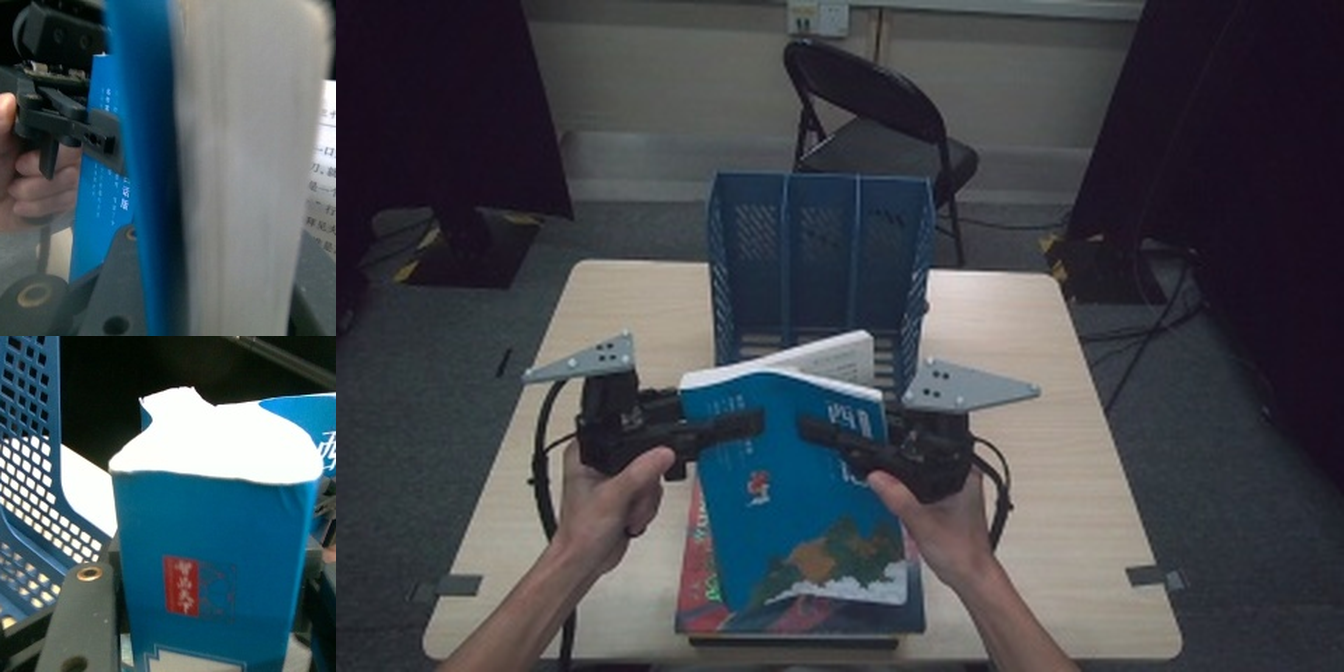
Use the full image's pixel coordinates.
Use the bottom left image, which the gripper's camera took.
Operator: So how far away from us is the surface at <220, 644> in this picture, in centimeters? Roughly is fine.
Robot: Looks like 7 cm.
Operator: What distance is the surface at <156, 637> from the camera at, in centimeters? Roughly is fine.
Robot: Somewhere near 8 cm.
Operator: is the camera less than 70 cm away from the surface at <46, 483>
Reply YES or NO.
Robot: YES
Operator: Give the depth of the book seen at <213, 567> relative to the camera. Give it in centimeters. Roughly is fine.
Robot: Somewhere near 7 cm.
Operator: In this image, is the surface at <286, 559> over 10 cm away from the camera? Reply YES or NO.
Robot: NO
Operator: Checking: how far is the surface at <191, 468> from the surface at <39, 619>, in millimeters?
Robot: About 53 mm.
